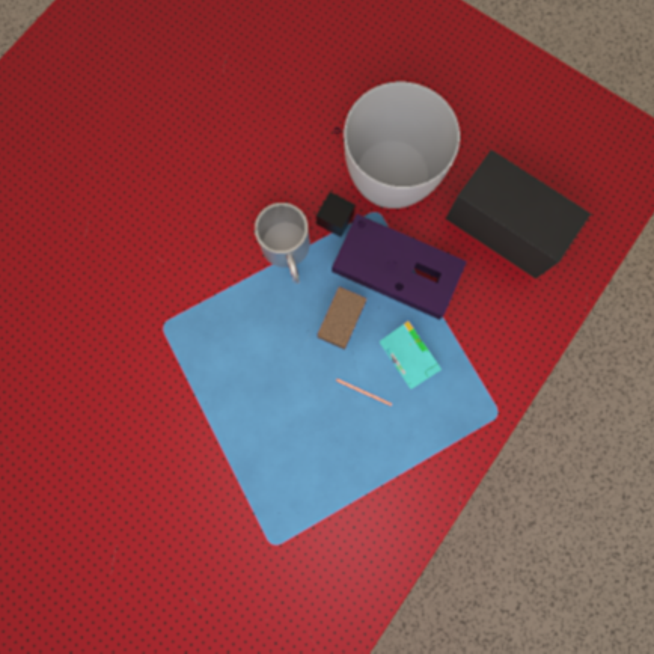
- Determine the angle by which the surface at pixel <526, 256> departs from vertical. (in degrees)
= 0
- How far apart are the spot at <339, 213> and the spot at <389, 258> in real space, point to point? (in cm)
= 9.5
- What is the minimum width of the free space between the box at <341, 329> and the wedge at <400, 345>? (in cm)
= 4.0
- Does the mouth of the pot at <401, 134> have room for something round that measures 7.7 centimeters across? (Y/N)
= Y
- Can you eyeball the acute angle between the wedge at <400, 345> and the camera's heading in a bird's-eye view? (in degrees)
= 30
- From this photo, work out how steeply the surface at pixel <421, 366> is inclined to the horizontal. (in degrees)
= 34
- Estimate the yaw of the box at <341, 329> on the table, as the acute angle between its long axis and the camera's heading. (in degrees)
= 27
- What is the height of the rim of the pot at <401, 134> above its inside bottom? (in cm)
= 12.8
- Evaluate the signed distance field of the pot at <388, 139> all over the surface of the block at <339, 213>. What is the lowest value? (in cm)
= 1.9
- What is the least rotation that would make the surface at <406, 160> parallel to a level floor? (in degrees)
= 0
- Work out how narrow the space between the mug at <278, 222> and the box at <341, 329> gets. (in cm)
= 5.2
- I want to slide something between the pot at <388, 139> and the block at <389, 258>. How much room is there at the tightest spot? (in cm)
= 2.5
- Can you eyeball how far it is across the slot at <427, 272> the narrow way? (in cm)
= 1.6
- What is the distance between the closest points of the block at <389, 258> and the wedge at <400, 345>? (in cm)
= 2.6
